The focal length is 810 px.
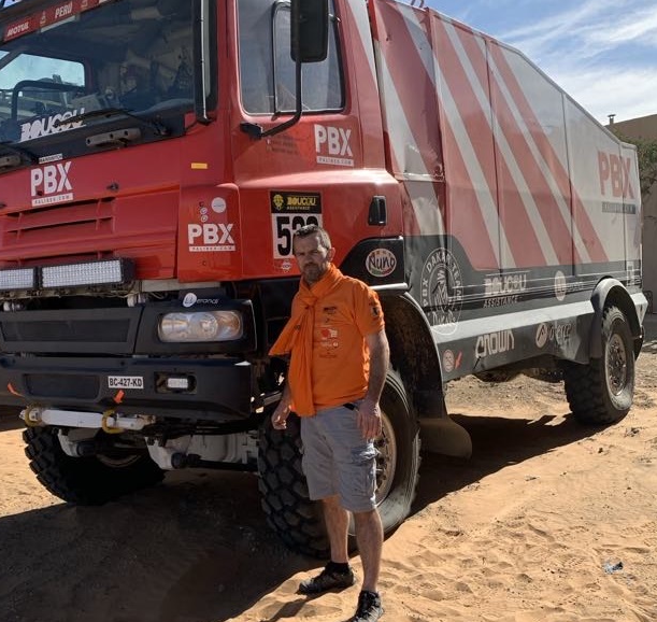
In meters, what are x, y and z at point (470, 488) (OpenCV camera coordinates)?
(0.98, 1.23, 5.67)

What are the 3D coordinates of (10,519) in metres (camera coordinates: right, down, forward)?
(-2.08, 1.36, 5.24)

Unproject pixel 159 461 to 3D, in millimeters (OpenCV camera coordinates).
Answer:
(-891, 791, 4250)

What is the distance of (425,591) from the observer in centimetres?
396

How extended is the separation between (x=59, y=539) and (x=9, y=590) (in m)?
0.63

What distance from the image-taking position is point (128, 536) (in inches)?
187

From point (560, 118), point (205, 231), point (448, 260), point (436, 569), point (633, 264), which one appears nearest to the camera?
point (205, 231)

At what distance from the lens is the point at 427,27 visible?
508cm

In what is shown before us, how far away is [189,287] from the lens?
3722 millimetres

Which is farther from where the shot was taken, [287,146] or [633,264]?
[633,264]

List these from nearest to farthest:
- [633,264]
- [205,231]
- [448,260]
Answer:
[205,231], [448,260], [633,264]

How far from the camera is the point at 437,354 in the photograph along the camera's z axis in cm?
474

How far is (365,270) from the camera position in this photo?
4224 mm

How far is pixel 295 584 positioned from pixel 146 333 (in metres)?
1.47

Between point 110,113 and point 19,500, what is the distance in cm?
317

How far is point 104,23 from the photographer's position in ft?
13.6

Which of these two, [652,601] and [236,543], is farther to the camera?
[236,543]

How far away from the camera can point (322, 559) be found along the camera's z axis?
168 inches

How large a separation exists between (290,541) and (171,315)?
1340 millimetres

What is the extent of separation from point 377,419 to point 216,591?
136 cm

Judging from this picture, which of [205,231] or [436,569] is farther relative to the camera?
[436,569]

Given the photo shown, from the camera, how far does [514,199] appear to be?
5.87 m

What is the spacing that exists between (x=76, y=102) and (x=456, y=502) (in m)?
3.38
